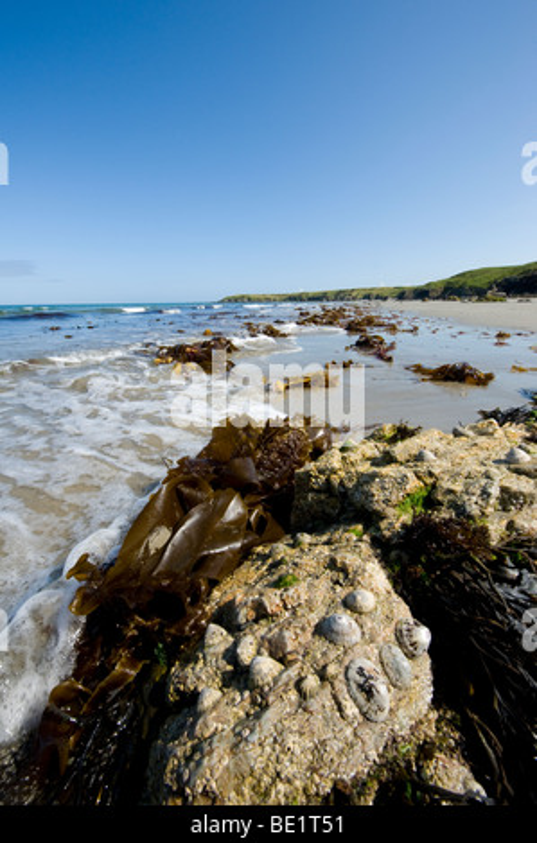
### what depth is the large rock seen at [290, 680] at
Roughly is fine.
32 cm

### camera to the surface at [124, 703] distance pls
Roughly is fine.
38 cm

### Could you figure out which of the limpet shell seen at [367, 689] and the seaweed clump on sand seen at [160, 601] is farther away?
the seaweed clump on sand

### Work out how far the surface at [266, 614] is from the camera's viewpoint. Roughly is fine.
37 cm

